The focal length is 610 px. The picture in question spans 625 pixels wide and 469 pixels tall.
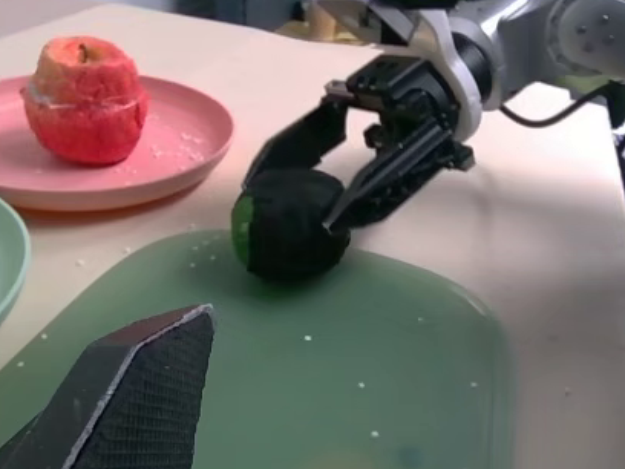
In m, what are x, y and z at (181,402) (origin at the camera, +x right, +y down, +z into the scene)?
(-0.018, 0.024, 0.087)

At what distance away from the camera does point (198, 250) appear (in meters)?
0.336

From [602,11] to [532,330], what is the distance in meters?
0.178

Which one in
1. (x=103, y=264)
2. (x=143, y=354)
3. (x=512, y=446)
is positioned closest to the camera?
(x=143, y=354)

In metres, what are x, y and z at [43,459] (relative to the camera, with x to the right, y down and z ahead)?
(-0.027, 0.023, 0.062)

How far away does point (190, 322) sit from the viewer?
92 mm

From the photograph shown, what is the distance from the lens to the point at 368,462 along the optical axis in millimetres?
224

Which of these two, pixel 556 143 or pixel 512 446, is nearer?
pixel 512 446

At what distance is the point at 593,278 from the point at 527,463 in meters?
0.150

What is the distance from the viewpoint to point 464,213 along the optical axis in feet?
1.284

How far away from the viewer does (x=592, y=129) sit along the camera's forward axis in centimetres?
54.0

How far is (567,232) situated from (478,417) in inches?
7.19

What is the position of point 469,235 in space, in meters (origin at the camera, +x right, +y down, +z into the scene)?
(0.097, 0.000, 0.369)

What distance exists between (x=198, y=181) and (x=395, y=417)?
0.717 feet

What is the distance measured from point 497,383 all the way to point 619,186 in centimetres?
26.2

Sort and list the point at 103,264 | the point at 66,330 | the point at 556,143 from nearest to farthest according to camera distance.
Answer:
1. the point at 66,330
2. the point at 103,264
3. the point at 556,143

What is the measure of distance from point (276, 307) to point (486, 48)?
182 millimetres

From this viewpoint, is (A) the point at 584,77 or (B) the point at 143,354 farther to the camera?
(A) the point at 584,77

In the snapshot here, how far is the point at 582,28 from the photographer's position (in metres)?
0.328

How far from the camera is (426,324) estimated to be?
0.294 m

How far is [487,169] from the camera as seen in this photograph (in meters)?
0.454

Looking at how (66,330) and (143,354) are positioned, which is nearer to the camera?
(143,354)

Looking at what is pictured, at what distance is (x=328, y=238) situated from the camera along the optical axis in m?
0.298
